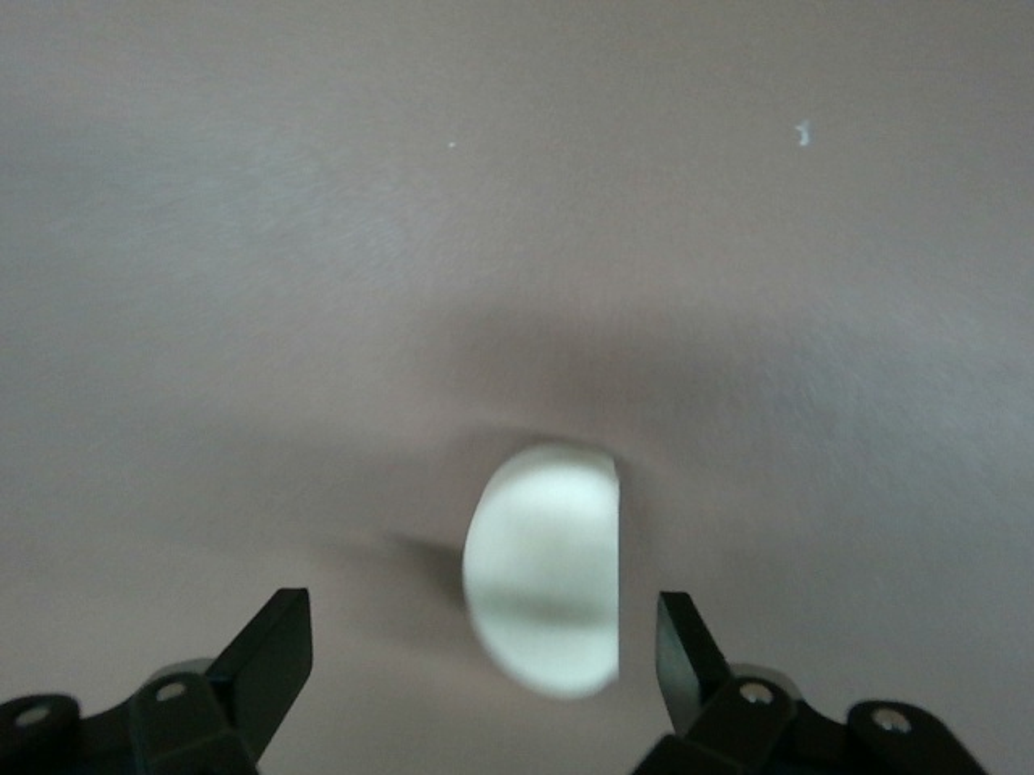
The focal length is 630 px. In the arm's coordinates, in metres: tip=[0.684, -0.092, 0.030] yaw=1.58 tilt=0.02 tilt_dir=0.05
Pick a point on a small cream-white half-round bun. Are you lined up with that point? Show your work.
Small cream-white half-round bun: pixel (545, 569)
Going straight down, the gripper lands at: (484, 621)
Gap right in the image ≈ 0.016 m
Gap up in the image ≈ 0.014 m
Image right, in the arm's axes = (cos(yaw), sin(yaw)) = (cos(1.58), sin(1.58)) = (-0.009, 1.000)
Image up, in the arm's axes = (-sin(yaw), cos(yaw)) = (-1.000, -0.009)
Move = gap right · image right + gap up · image up = 0.016 · (-0.009, 1.000) + 0.014 · (-1.000, -0.009) = (-0.014, 0.016) m
Target = tip + move = (0.684, -0.092) + (-0.014, 0.016) = (0.670, -0.076) m
Length of the move = √((-0.014)² + 0.016²) = 0.021 m
Lined up (within 0.02 m)? 0.021 ≥ 0.02, so no
